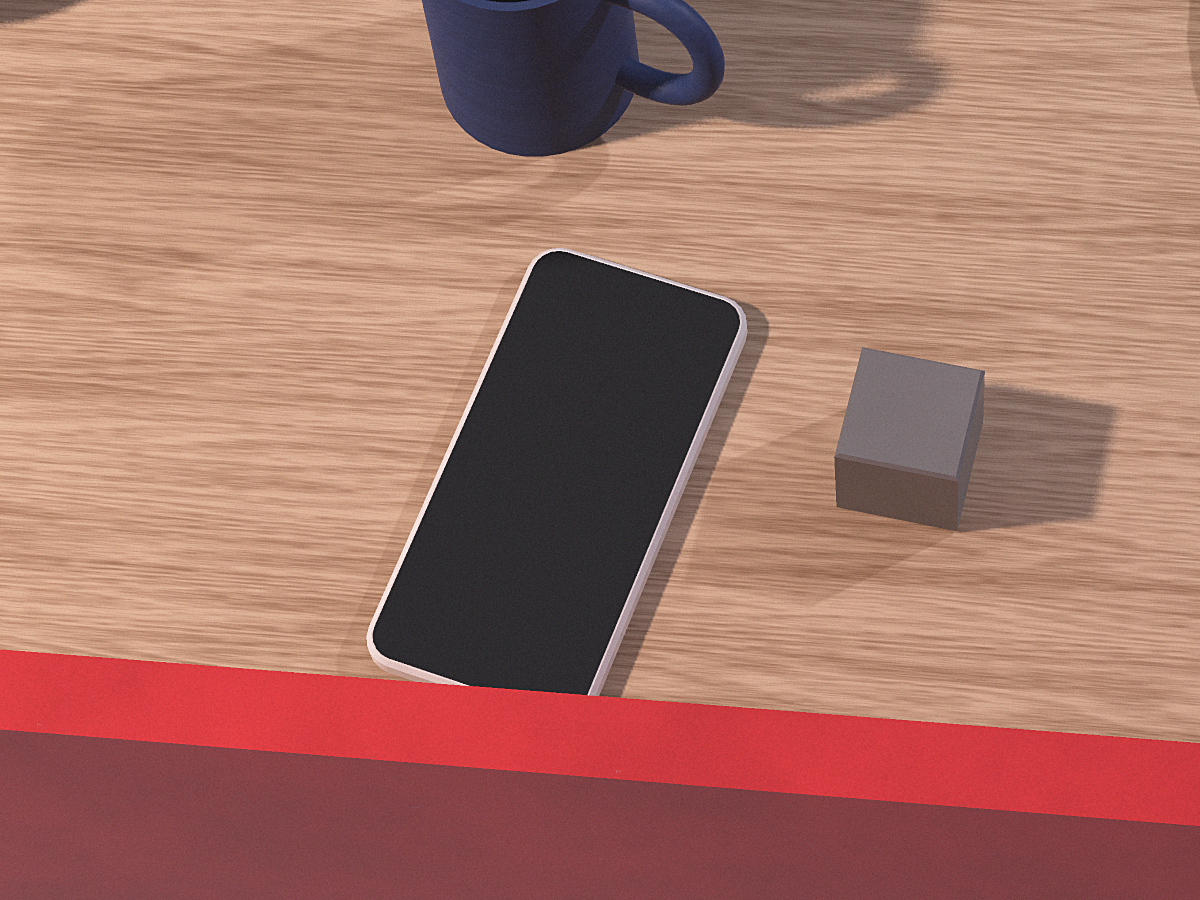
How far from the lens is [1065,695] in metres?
1.13

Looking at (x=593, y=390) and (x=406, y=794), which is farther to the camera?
(x=593, y=390)

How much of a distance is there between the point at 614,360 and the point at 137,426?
0.495ft

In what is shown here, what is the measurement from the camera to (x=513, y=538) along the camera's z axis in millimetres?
1154

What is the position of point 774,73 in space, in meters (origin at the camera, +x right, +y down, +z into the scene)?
(0.056, -0.122, 1.227)

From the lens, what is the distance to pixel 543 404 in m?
1.17

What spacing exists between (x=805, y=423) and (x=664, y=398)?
44mm

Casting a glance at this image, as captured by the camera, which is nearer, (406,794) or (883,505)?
(406,794)

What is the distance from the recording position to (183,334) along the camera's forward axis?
1.20 m

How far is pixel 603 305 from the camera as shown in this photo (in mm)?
1186

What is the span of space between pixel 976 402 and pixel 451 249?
0.604 feet

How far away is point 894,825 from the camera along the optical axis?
0.88 meters

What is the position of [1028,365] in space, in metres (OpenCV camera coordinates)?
(0.132, -0.026, 1.175)

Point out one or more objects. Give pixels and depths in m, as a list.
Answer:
- phone (559,480): 1.161 m
- block (909,438): 1.126 m

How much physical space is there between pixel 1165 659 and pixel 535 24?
0.881ft

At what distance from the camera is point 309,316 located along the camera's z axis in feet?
3.94

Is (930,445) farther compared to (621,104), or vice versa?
(621,104)

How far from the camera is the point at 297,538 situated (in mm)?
1168
